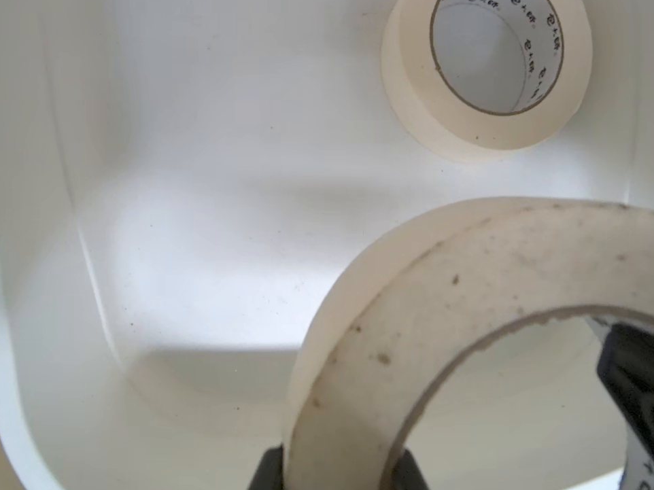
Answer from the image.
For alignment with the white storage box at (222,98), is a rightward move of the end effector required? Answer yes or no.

no

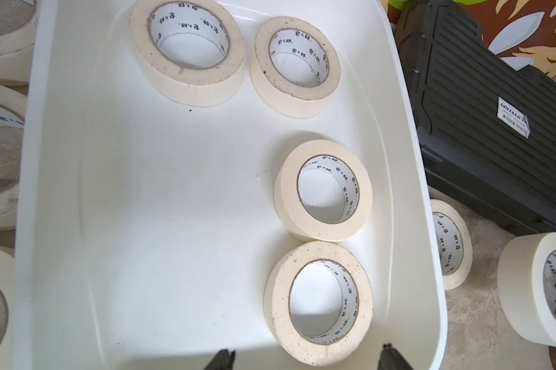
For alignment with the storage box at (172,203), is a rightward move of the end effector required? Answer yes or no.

no

